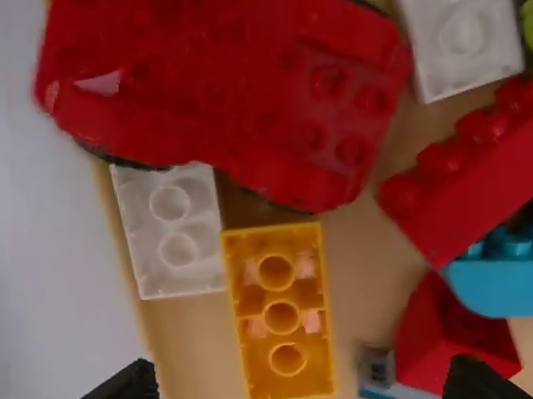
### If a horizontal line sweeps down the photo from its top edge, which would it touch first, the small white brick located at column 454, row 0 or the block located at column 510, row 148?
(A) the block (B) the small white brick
B

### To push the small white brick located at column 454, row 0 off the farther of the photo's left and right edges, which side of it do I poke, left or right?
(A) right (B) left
A

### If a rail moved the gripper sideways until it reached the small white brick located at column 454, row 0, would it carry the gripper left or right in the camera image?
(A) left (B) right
B

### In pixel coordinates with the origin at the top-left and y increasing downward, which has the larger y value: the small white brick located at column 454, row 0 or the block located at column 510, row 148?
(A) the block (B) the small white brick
A

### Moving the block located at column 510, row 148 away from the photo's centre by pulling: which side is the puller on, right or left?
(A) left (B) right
B

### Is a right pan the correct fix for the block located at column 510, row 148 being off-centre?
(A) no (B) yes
B

